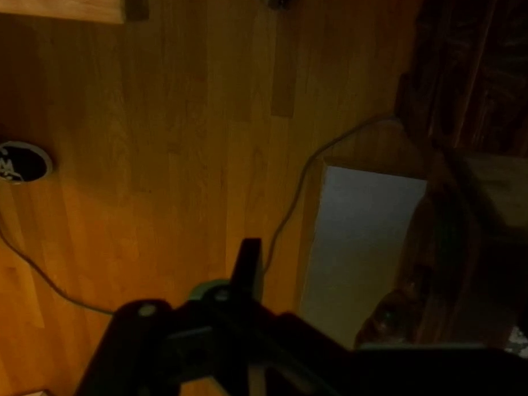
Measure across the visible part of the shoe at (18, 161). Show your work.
True size ≈ 12.0 cm
Edge pixels: (17, 141), (20, 182)
Apparent size = √((20 - 17)² + (182 - 141)²) = 41 px
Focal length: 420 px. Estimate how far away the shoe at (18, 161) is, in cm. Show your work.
Distance from the camera = focal length · true size / apparent size = 420 · 12.0 / 41 = 122.9 cm
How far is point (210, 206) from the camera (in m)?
1.232
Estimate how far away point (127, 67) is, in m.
1.067
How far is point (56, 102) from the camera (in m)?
1.137
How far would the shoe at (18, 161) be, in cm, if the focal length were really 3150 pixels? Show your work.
Distance from the camera = focal length · true size / apparent size = 3150 · 12.0 / 41 = 922.0 cm
